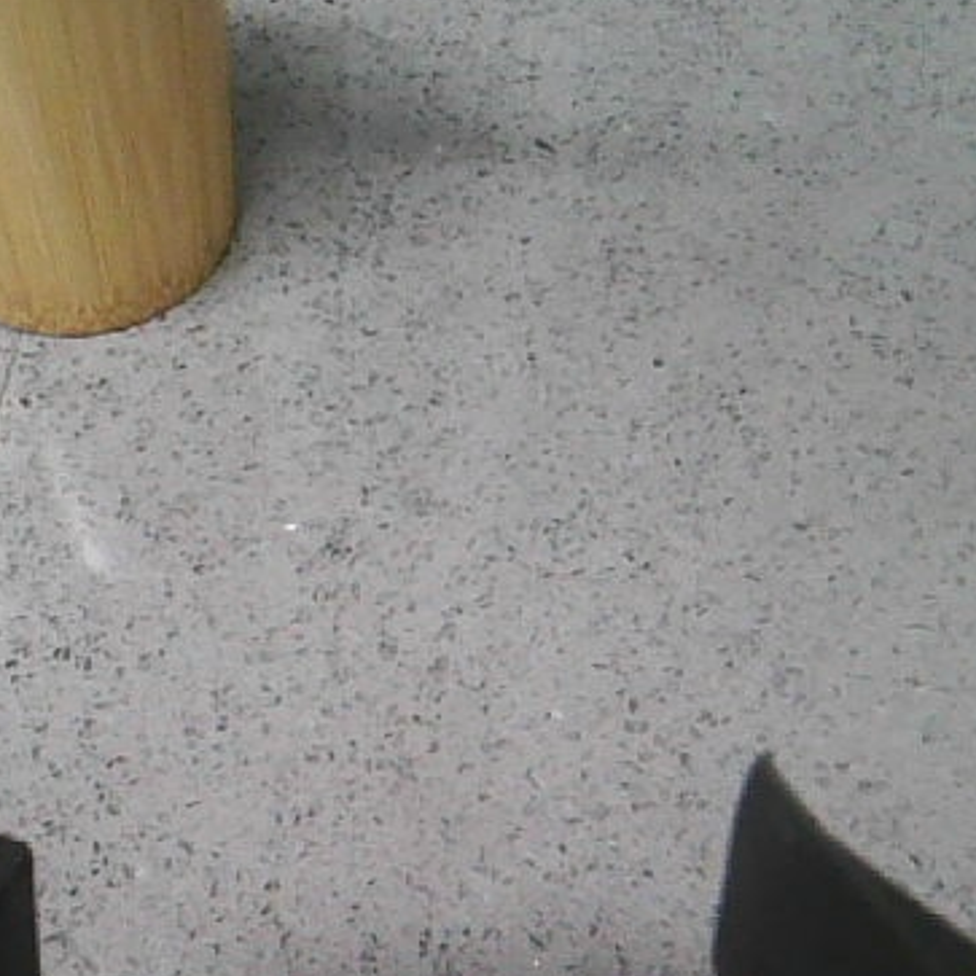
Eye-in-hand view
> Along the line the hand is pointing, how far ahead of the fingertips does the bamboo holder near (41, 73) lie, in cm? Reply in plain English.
The forward distance from the fingertips along the gripper's axis to the bamboo holder near (41, 73) is 17.1 cm.
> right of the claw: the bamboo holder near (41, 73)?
no
